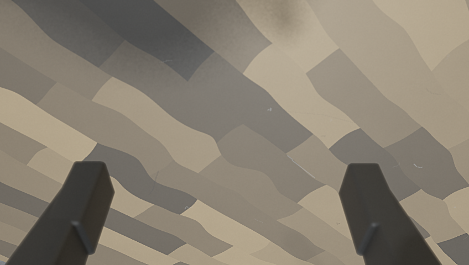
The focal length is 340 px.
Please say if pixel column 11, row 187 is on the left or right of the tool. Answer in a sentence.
Compared with the jaws, pixel column 11, row 187 is off to the left.

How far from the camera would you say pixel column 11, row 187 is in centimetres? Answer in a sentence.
The z-distance from the camera to pixel column 11, row 187 is 21.8 centimetres.

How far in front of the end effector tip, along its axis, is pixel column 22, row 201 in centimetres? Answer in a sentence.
The forward distance from the fingertips along the approach axis to pixel column 22, row 201 is 7.3 centimetres.

